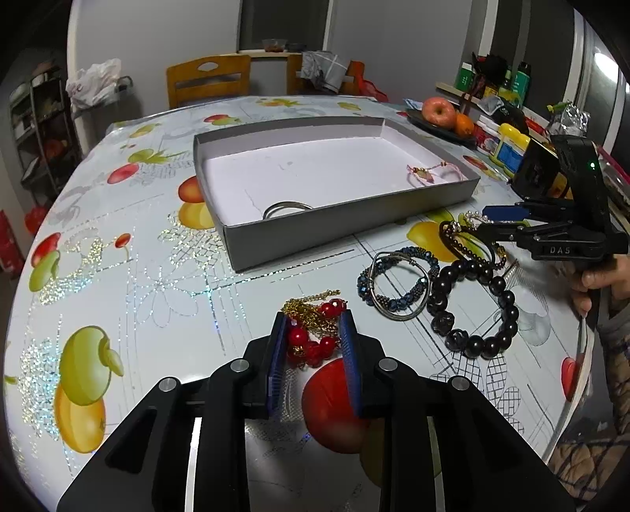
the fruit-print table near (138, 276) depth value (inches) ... 5.6
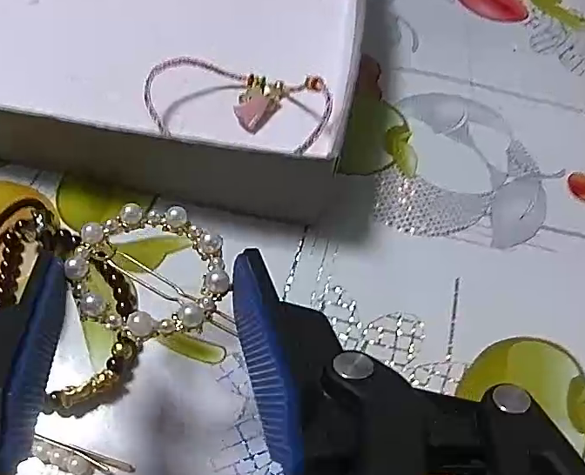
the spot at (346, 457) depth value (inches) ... 3.0
